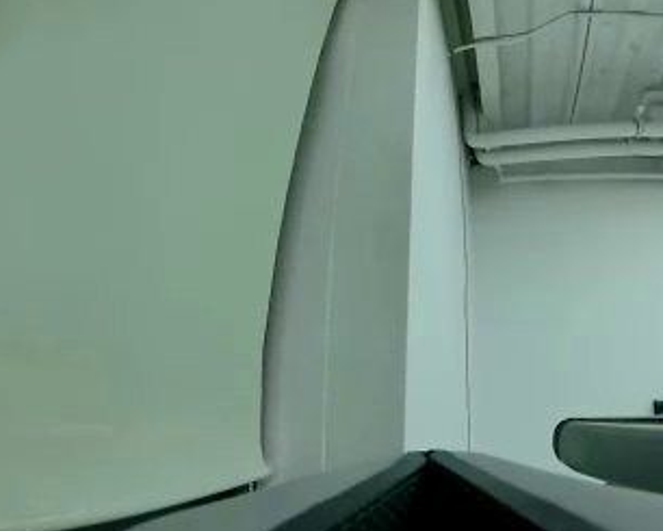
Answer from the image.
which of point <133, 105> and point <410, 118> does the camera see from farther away point <410, 118>
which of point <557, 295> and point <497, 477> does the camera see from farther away point <557, 295>
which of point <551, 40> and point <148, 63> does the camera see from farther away point <551, 40>
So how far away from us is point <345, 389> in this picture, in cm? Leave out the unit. 40.8
